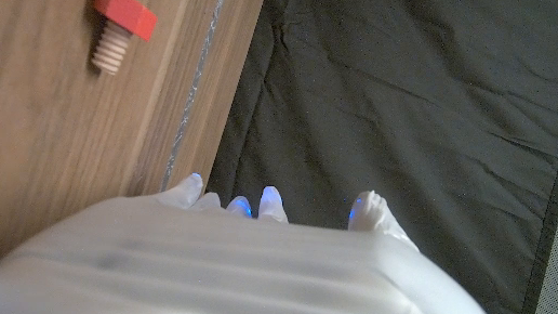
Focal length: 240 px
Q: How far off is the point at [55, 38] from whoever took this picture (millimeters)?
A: ~92 mm.
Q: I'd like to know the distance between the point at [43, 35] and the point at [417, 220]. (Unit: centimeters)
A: ~65.3 cm.
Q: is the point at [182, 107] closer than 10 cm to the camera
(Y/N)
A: N.
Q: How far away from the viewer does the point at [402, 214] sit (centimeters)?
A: ~56.6 cm.
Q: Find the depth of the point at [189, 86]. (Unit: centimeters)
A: ~25.3 cm.
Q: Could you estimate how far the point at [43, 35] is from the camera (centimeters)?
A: ~8.6 cm.
